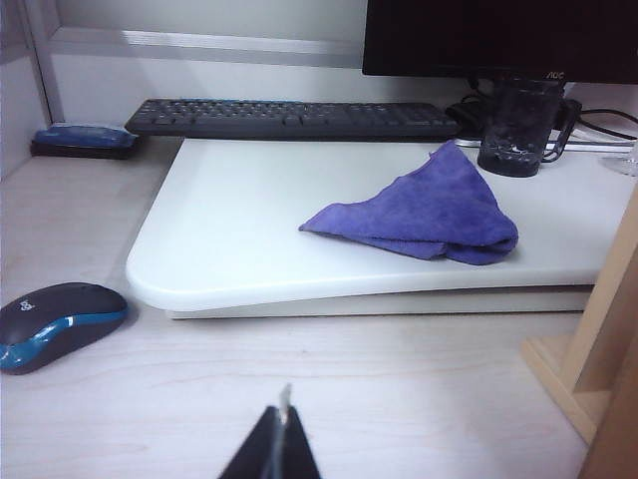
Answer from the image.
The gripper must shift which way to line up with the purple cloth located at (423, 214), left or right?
Right.
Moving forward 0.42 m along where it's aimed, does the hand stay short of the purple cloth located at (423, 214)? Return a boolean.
False
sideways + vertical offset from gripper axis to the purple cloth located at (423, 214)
Right: 0.085 m, down: 0.081 m.
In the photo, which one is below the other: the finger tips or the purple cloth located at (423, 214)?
The finger tips.
